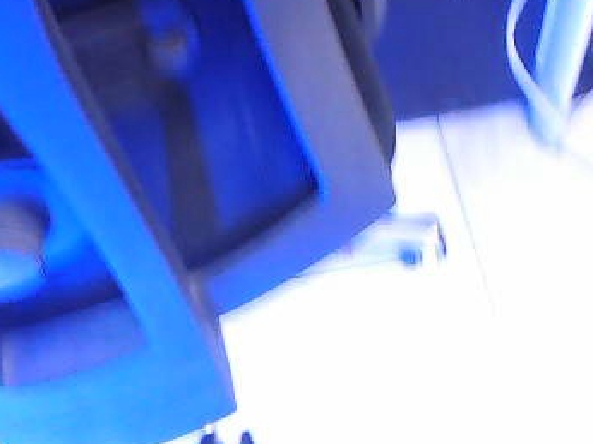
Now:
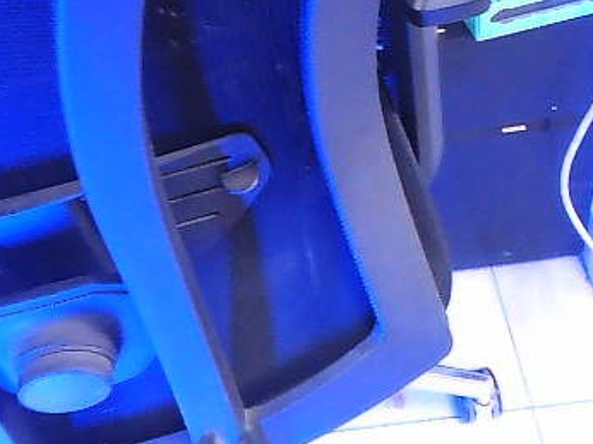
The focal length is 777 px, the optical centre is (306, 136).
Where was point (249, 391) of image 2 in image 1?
[191, 255]
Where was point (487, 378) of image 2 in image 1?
[432, 222]
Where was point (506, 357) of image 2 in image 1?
[451, 203]
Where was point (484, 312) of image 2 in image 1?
[428, 161]
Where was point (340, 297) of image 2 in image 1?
[279, 160]
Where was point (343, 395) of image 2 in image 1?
[286, 255]
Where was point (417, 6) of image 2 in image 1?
out of view
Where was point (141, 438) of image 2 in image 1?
[83, 307]
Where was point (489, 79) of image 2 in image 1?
out of view
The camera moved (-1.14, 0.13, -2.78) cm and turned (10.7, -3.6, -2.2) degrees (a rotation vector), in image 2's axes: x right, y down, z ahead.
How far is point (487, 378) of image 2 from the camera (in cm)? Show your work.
Same point in image 1: (432, 222)
Lens distortion: small
With the camera's turn undone = (432, 222) rotated by (-10.7, 3.6, 2.2) degrees = (482, 382)
Shift in x = 482 - 487 = -5 px, too small to triangulate
Depth: about 95.5 cm
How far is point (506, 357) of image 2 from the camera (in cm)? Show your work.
Same point in image 1: (451, 203)
Lens distortion: small
With the camera's turn undone = (451, 203) rotated by (-10.7, 3.6, 2.2) degrees = (503, 362)
Shift in y = 362 - 357 = 5 px, too small to triangulate
Depth: about 101.0 cm
